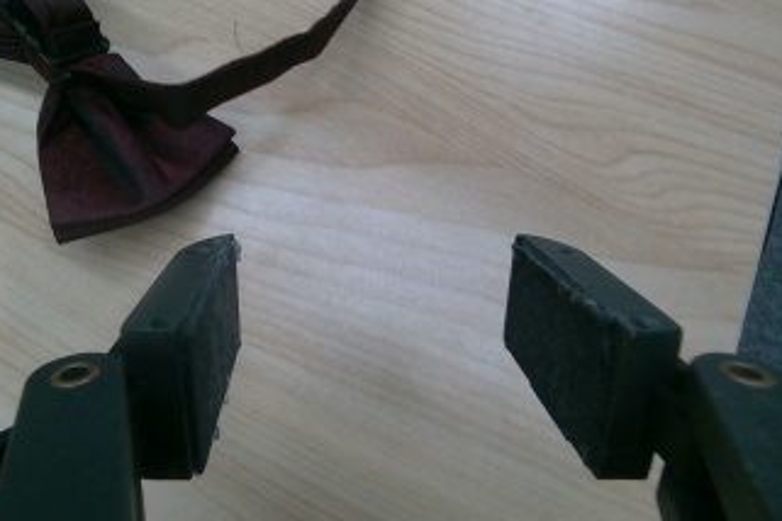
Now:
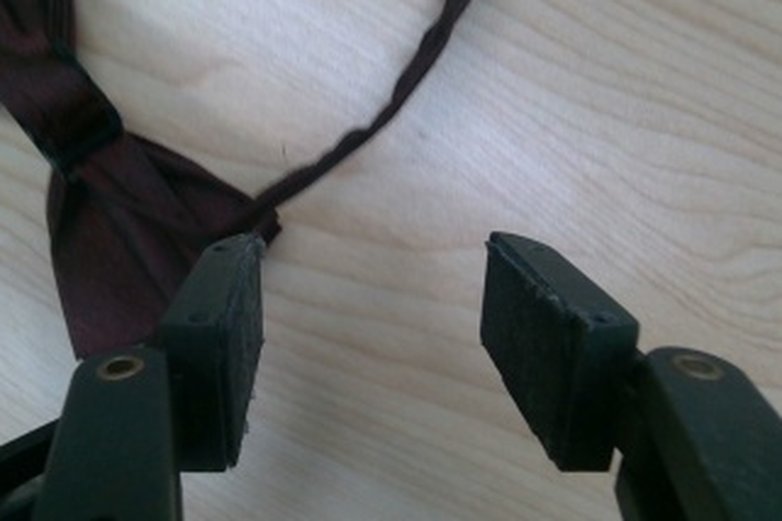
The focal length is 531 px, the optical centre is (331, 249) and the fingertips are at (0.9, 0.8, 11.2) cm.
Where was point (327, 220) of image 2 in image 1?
[278, 147]
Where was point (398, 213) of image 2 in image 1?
[337, 139]
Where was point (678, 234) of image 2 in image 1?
[568, 146]
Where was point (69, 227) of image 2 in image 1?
[55, 134]
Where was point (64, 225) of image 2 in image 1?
[51, 136]
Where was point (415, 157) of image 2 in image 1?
[348, 97]
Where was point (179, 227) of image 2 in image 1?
[149, 139]
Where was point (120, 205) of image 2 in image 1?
[100, 110]
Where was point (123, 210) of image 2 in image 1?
[102, 115]
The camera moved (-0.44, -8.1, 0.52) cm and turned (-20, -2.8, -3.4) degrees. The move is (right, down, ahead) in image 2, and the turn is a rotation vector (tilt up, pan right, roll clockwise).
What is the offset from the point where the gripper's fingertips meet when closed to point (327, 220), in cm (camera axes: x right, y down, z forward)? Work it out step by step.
In image 1: (278, 147)
Lens distortion: small
Corrected for the turn = (278, 147) rotated by (20, 2.8, 3.4) degrees = (312, -70)
Parallax in y = -70 - 220 = -290 px
Pixels from centre = -70 - 249 = -319 px
Depth = (focal length * move down - pixels from centre * move ahead) / parallax = (531 * (-8.1) - (-319) * 0.52) / (-290) = (-4301.1 - (-165.88)) / (-290) = -4135.22 / (-290) = 14.3 cm
Right of the camera = (x - centre x) * depth / focal length = (327 - 331) * 14.3 / 531 = -0.1 cm
Down from the camera = (y - centre y) * depth / focal length = (220 - 249) * 14.3 / 531 = -0.8 cm
Offset = (right, down, depth) - fingertips = (-0.1, -0.8, 14.3) - (0.9, 0.8, 11.2) = (-1.0, -1.6, 3.1) cm
Between the fingers? no
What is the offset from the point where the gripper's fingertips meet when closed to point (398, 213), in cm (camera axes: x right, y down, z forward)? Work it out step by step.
In image 1: (337, 139)
Lens distortion: small
Corrected for the turn = (337, 139) rotated by (20, 2.8, 3.4) degrees = (380, -78)
Parallax in y = -78 - 213 = -291 px
Pixels from centre = -78 - 249 = -327 px
Depth = (focal length * move down - pixels from centre * move ahead) / parallax = (531 * (-8.1) - (-327) * 0.52) / (-291) = (-4301.1 - (-170.04)) / (-291) = -4131.06 / (-291) = 14.2 cm
Right of the camera = (x - centre x) * depth / focal length = (398 - 331) * 14.2 / 531 = 1.8 cm
Down from the camera = (y - centre y) * depth / focal length = (213 - 249) * 14.2 / 531 = -1.0 cm
Offset = (right, down, depth) - fingertips = (1.8, -1.0, 14.2) - (0.9, 0.8, 11.2) = (0.9, -1.8, 3.0) cm
Between the fingers? no
